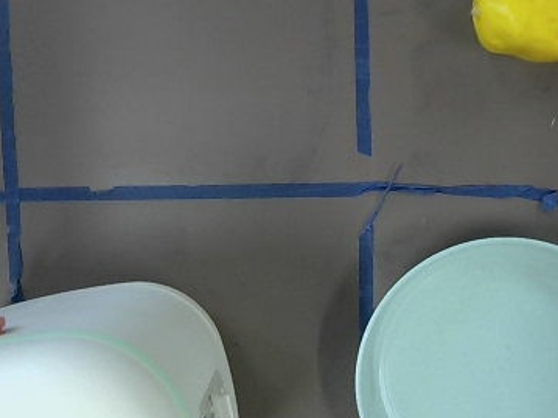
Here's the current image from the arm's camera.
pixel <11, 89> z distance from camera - 51.0 centimetres
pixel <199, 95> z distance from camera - 49.5 centimetres
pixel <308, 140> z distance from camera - 49.1 centimetres
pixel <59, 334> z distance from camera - 36.5 centimetres
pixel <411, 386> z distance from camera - 49.8 centimetres
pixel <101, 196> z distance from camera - 51.3 centimetres
